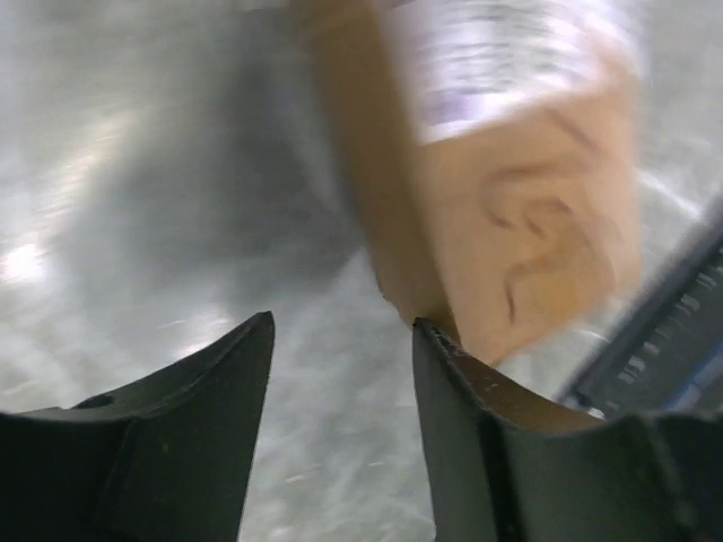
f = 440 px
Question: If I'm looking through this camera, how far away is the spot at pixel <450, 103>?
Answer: Looks like 10.7 cm.

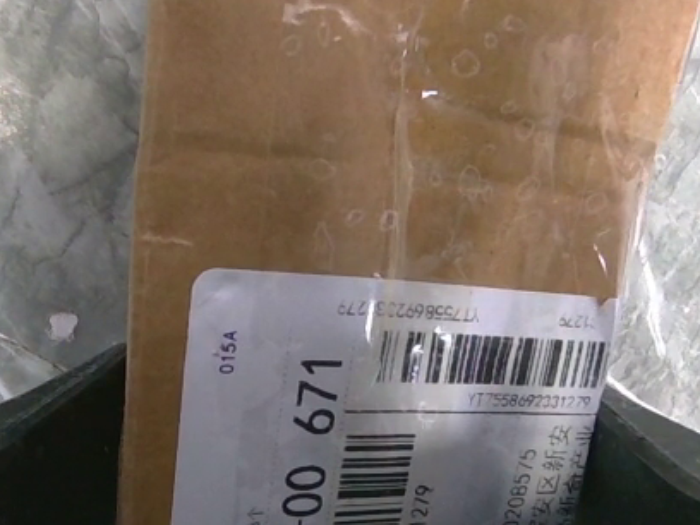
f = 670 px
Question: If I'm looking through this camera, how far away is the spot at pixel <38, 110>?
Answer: Looks like 13.5 cm.

